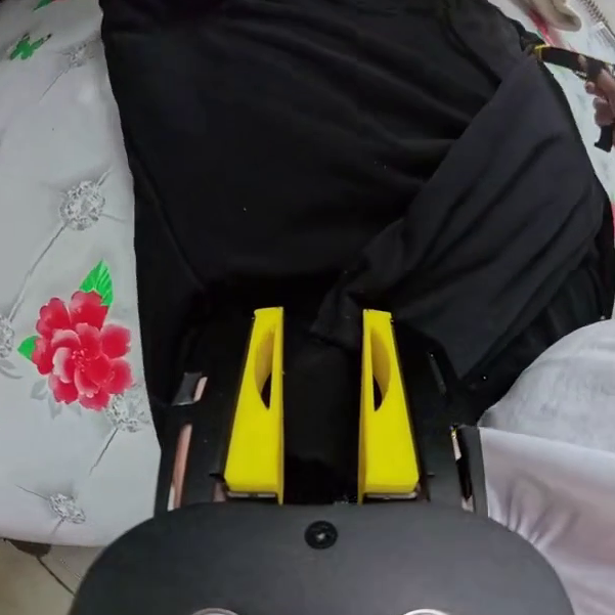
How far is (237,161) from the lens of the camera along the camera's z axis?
0.173 metres

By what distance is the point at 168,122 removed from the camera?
6.30 inches

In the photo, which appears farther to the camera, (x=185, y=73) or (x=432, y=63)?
(x=432, y=63)

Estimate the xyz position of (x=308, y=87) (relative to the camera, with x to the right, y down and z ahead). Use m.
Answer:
(-0.002, -0.168, 0.183)

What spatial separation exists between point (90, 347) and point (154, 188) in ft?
0.414

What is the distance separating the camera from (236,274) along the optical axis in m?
0.180

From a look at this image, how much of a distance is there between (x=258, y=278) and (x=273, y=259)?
0.052ft

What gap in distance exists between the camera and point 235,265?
17.9 cm

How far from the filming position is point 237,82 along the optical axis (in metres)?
0.171

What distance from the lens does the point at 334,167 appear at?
0.186 meters

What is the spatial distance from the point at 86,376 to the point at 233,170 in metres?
0.188

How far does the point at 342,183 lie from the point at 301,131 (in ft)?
0.157

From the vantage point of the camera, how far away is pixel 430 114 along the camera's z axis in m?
0.208

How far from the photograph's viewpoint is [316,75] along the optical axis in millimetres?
185

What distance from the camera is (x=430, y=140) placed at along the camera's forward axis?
0.204 metres

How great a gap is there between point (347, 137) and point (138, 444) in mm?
283

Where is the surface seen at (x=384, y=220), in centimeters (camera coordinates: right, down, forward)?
(5.6, -6.4, 20.0)

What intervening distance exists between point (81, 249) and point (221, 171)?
12.5cm

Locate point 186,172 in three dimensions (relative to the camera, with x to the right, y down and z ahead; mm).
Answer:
(-79, -87, 166)
